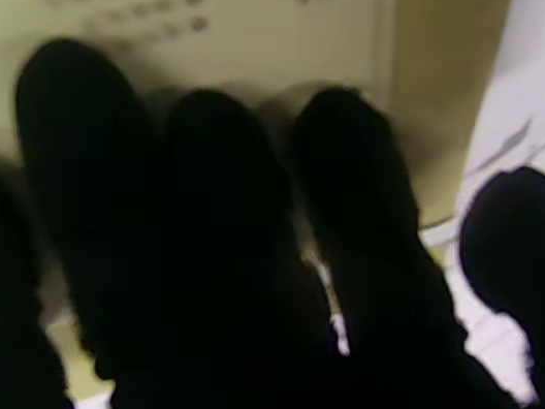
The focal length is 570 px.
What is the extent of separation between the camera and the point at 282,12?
0.100m

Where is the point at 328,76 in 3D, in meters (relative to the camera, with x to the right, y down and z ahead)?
(0.011, -0.024, 0.109)

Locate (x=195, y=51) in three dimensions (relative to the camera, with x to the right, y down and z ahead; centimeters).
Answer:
(-1.3, -2.5, 9.6)

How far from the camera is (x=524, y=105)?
13.5 centimetres

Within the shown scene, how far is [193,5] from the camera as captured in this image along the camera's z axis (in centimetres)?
9.4

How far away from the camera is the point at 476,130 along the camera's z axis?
0.135 meters

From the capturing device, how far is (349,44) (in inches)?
4.24

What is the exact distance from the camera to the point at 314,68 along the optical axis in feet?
0.351

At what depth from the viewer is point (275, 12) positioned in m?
0.099

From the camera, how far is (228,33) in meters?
0.098

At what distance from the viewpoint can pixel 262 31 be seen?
0.100 metres
